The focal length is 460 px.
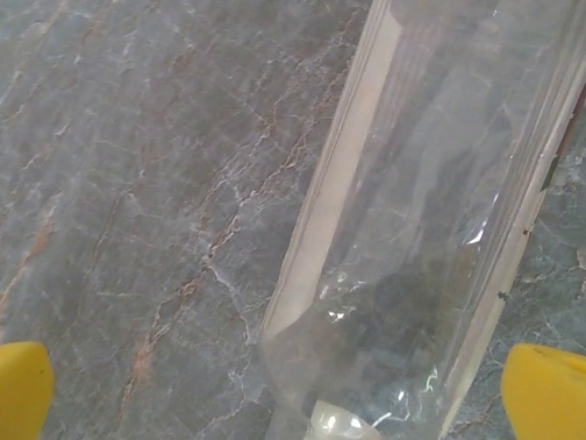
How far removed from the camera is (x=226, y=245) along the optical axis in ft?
0.69

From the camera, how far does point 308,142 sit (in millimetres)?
197

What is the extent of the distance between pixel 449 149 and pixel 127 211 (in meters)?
0.17

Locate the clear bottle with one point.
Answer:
(445, 210)

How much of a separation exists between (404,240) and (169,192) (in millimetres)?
141

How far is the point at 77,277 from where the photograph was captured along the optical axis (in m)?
0.24

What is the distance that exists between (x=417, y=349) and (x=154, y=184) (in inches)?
6.24

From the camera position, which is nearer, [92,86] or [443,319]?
[443,319]

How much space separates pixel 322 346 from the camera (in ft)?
0.42

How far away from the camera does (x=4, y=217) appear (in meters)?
0.27

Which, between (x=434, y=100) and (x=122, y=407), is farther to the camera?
(x=122, y=407)

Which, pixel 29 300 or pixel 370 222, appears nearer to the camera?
pixel 370 222

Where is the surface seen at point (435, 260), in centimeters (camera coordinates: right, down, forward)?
(3.6, 1.0, 11.6)

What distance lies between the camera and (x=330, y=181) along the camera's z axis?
0.13 metres

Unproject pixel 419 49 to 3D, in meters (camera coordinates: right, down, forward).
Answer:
(0.032, -0.044, 0.116)

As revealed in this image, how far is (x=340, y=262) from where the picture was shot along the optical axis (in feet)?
0.41

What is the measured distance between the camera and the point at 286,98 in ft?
0.66

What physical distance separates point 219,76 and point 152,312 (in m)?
0.12
